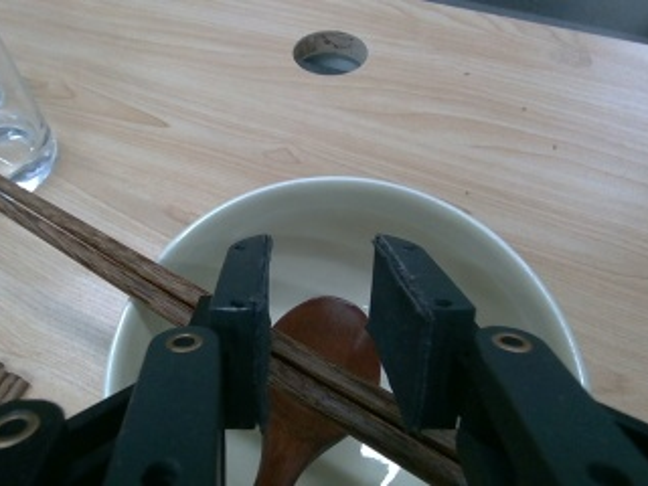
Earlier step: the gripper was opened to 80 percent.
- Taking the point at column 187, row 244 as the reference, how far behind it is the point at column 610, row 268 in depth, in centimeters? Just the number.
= 8.1
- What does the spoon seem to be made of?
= The spoon seems to be made of dark reddish-brown wood.
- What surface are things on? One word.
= Table
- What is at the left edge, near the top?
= It is a clear drinking glass.
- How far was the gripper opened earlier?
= It was opened to 80 percent.
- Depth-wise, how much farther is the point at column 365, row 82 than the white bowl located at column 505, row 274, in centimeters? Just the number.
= 14.6
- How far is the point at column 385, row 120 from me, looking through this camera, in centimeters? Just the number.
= 26.0
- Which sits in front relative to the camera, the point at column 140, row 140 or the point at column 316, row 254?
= point at column 316, row 254
